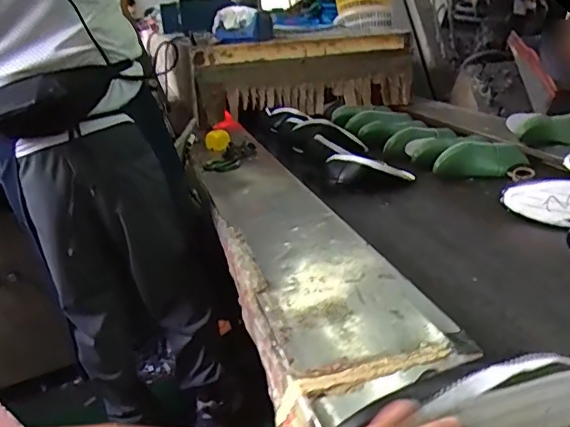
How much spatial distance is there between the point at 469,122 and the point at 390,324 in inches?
60.78

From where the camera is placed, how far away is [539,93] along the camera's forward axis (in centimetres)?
209.8

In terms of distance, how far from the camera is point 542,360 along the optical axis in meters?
0.46

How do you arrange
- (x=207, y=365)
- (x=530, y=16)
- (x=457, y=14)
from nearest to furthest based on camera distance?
(x=207, y=365), (x=530, y=16), (x=457, y=14)

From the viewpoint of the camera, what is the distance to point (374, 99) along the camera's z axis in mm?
2304

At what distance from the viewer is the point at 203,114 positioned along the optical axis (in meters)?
2.12

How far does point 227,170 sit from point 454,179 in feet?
2.08

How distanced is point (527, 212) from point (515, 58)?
54.11 inches

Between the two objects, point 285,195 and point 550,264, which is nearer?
point 550,264

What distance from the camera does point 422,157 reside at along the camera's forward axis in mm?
1498

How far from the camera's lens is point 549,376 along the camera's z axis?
1.522 feet

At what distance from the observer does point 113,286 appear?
3.973 ft

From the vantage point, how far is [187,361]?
1342 millimetres

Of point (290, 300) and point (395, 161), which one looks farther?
point (395, 161)

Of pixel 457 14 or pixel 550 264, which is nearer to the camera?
pixel 550 264

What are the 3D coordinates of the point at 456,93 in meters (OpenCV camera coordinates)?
(0.775, -0.544, 2.328)

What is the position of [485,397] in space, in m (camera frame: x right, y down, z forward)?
(0.169, 0.155, 0.433)

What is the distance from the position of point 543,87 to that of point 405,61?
1.881 feet

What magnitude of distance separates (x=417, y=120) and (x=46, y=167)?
1281 millimetres

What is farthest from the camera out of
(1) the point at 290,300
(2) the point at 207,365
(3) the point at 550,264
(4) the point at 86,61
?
(2) the point at 207,365

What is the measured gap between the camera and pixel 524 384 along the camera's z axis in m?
0.45

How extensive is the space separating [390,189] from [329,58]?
42.27 inches

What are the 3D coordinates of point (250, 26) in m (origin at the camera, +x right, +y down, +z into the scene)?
(-0.147, -0.805, 2.213)
